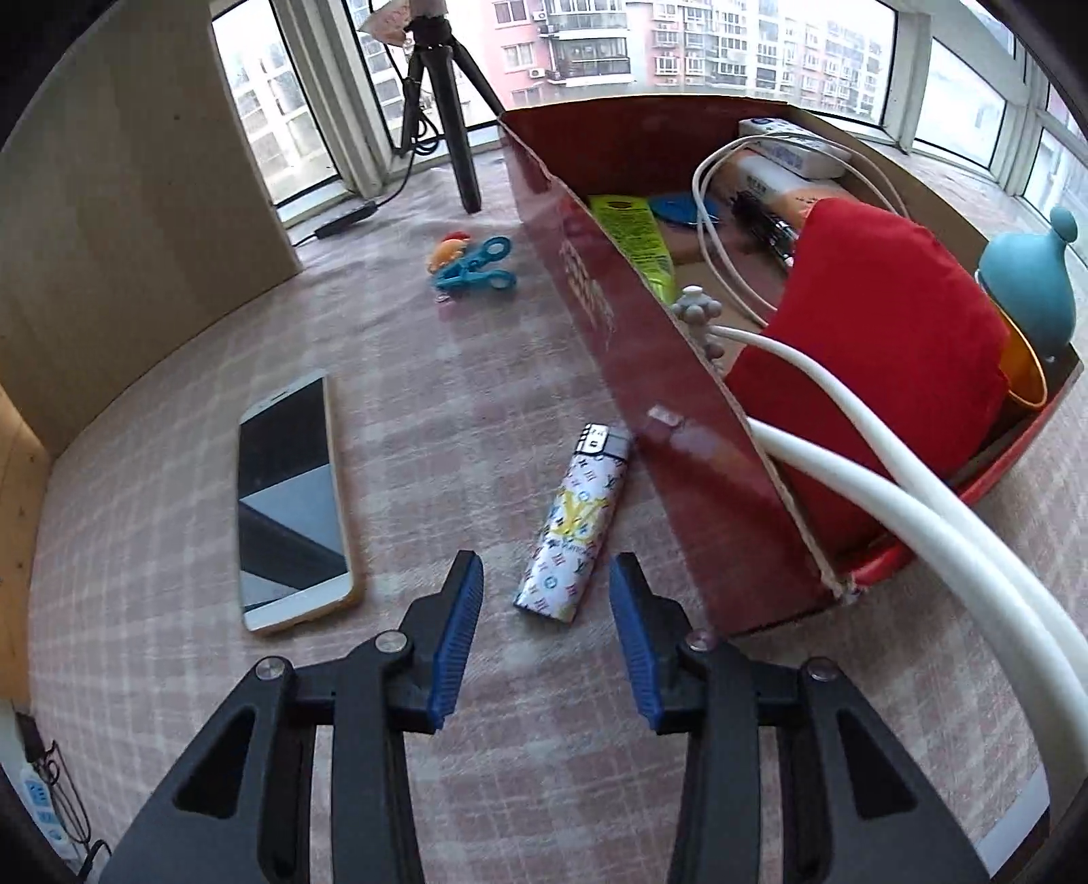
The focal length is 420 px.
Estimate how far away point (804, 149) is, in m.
0.18
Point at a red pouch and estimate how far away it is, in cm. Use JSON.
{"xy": [885, 327], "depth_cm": 9.1}
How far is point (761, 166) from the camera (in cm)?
21.4
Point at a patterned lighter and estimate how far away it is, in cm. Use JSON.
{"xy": [575, 524], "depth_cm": 15.3}
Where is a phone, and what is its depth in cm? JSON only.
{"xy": [293, 497], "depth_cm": 17.9}
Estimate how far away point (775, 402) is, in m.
0.15
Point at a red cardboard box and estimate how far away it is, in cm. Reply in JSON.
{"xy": [687, 477], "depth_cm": 12.0}
